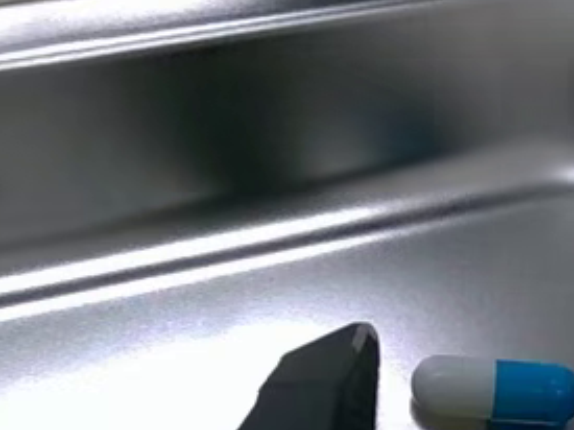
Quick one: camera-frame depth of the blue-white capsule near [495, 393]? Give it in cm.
About 9.6 centimeters
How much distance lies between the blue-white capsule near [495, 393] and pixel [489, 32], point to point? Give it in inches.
About 1.8 inches
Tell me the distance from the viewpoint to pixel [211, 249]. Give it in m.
About 0.112 meters
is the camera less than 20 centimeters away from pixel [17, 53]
Yes
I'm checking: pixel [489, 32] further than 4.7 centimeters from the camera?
Yes
